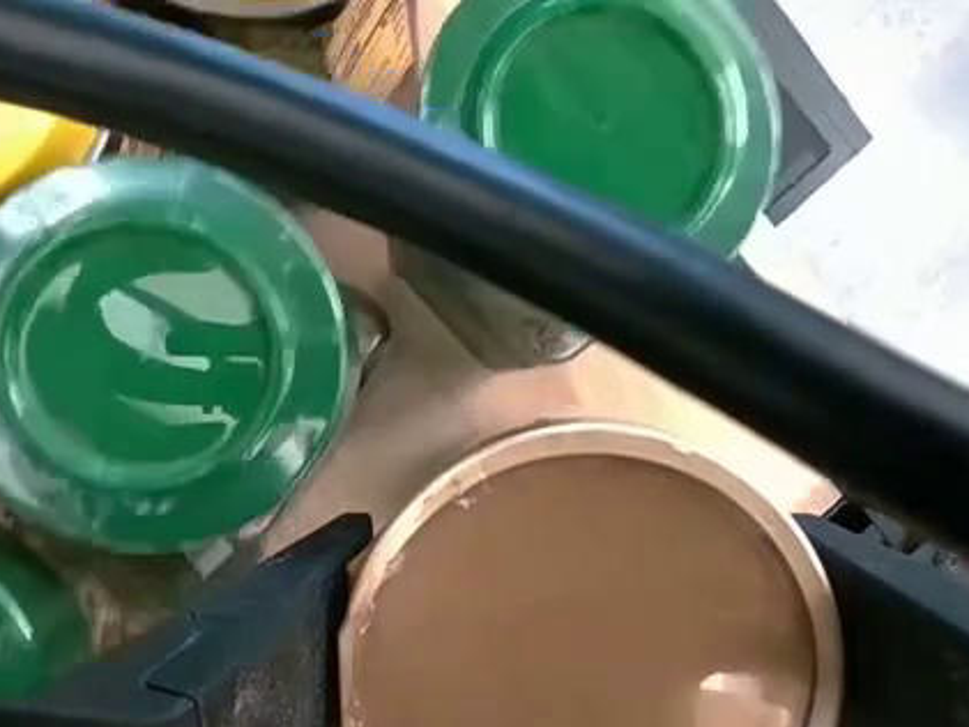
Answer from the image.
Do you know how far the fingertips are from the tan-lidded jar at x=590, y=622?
roughly 24 mm

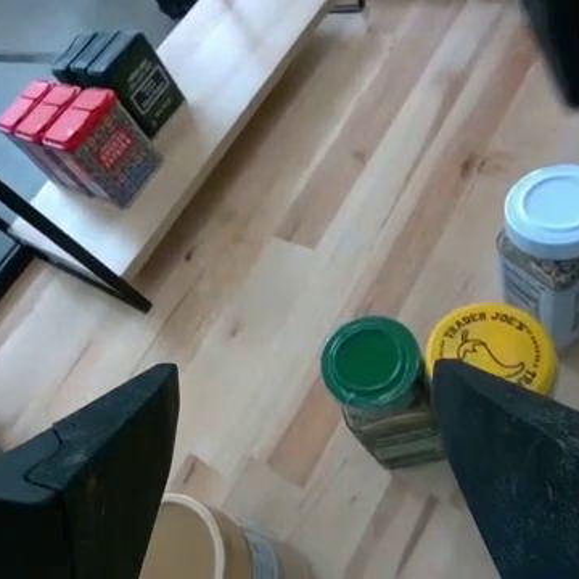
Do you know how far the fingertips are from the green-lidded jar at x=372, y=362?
roughly 127 mm

